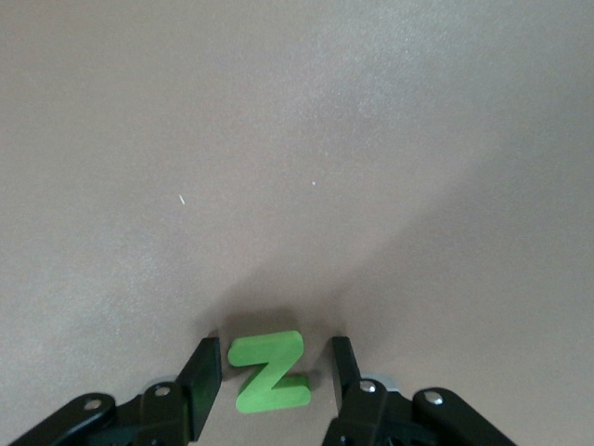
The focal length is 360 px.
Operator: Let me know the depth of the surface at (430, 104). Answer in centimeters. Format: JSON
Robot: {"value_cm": 15.1}
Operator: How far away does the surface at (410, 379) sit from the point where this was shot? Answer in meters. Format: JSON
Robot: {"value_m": 0.158}
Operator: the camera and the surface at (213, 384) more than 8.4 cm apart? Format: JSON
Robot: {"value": true}
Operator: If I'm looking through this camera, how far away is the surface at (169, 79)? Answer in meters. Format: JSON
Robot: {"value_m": 0.152}
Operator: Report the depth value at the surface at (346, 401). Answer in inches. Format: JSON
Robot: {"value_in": 4.2}
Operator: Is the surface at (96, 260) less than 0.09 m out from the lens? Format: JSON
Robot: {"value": false}
